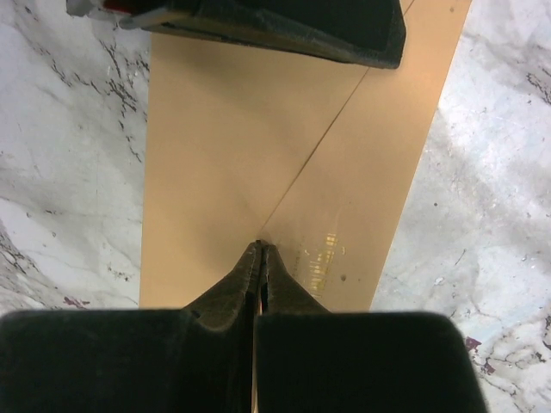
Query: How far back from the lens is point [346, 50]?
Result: 9.4 centimeters
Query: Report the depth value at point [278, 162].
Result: 13.7 centimeters
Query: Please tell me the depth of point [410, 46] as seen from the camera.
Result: 11.9 centimeters
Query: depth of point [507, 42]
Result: 11.6 centimeters
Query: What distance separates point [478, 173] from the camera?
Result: 13.2 centimeters
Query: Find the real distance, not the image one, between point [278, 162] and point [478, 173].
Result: 7.9 centimeters
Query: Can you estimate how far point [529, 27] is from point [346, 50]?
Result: 7.1 centimeters
